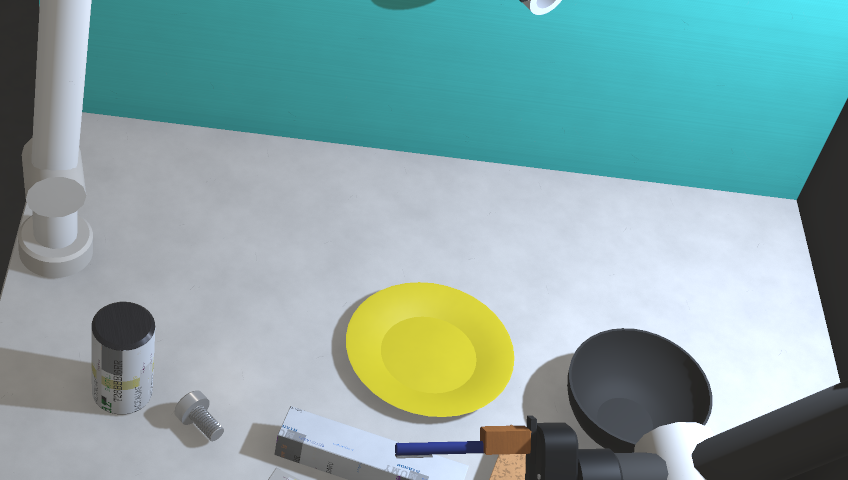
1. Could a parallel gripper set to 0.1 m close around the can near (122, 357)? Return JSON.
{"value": true}
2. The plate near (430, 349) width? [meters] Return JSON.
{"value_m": 0.20}
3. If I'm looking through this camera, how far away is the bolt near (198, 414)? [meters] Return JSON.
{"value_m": 1.57}
